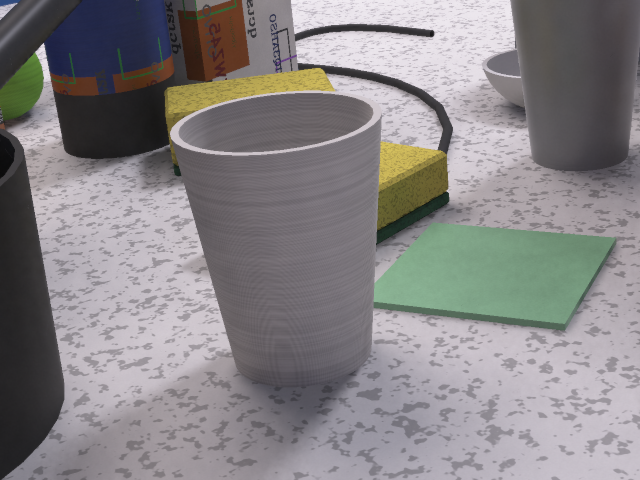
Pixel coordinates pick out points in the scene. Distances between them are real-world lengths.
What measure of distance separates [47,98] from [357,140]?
0.52 metres

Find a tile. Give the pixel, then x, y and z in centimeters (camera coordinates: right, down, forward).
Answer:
(494, 275), at (7.4, 1.5, 50.3)

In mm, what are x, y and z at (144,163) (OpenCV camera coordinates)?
(-105, -46, 704)

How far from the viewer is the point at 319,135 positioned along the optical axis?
45.9 centimetres

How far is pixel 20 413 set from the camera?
15.89 inches

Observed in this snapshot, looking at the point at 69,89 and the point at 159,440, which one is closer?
the point at 159,440

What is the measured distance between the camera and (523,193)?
59.7cm

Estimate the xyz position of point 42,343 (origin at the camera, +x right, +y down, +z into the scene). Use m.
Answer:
(-0.098, 0.037, 0.419)

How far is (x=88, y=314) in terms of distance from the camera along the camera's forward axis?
0.51 metres

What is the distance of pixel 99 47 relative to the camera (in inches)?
27.30

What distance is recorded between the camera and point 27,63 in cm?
80.3

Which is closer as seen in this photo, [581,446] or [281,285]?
[581,446]

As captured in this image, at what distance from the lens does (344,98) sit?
17.61 inches

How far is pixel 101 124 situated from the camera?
0.71 meters

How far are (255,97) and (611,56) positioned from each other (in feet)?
0.72

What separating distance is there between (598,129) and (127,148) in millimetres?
283

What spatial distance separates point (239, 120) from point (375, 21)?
57.1cm

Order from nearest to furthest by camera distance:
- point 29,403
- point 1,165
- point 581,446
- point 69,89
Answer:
1. point 581,446
2. point 29,403
3. point 1,165
4. point 69,89
